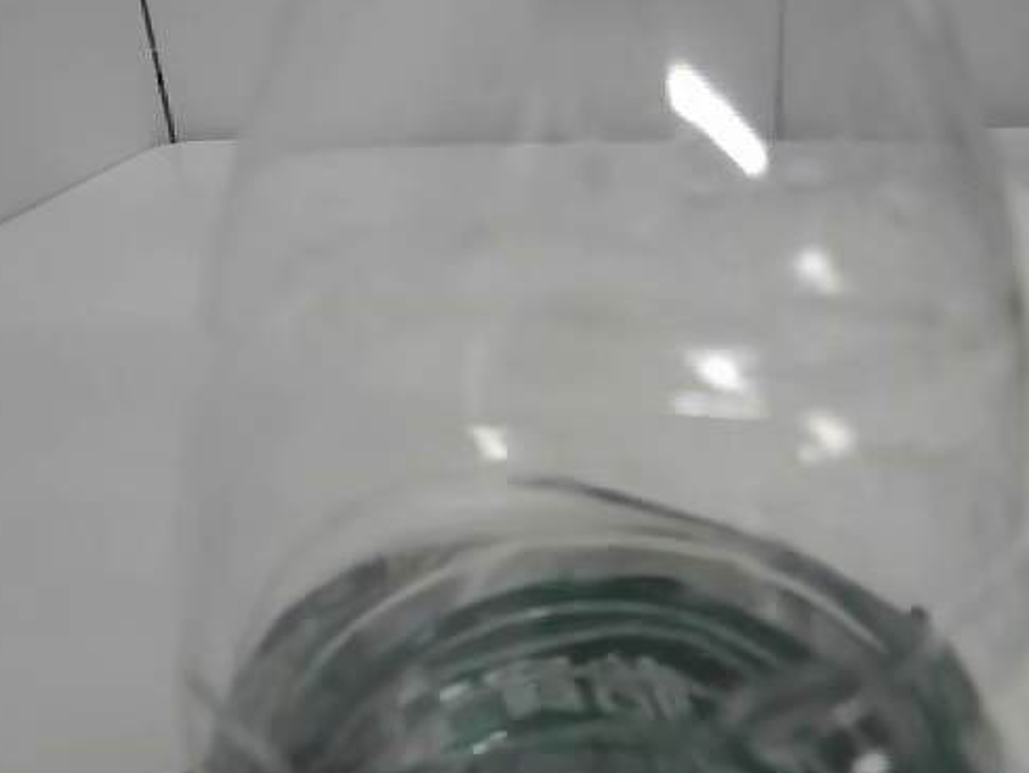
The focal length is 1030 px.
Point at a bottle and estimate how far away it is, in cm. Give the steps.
Position in the image: (628, 439)
Opposite edges: (194, 450), (1027, 450)
Apparent size = 1027 − 194 = 833 px
True size ≈ 24.0 cm
Depth = focal length × true size / apparent size = 1030 × 24.0 / 833 = 29.7 cm
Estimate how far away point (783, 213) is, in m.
0.47
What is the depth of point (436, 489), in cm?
28.3
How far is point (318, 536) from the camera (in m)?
0.27
